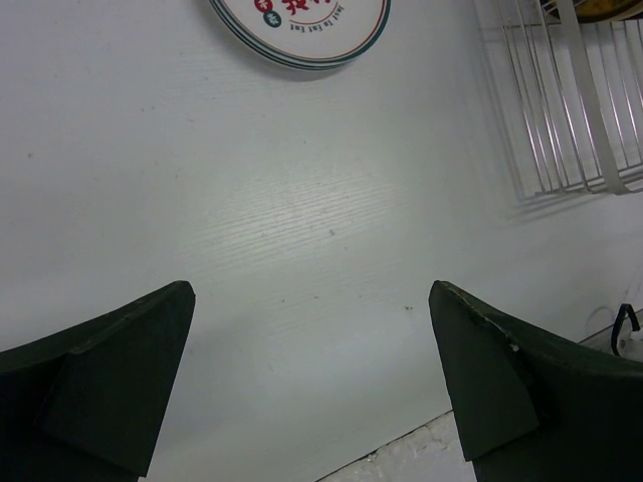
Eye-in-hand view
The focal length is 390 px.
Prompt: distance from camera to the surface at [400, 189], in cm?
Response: approximately 38.9 cm

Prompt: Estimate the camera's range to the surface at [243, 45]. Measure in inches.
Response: approximately 13.4 in

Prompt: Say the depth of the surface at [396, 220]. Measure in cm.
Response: approximately 38.5 cm

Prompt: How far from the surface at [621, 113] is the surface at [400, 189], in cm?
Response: approximately 37.8 cm

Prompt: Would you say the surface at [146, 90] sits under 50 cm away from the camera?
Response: yes

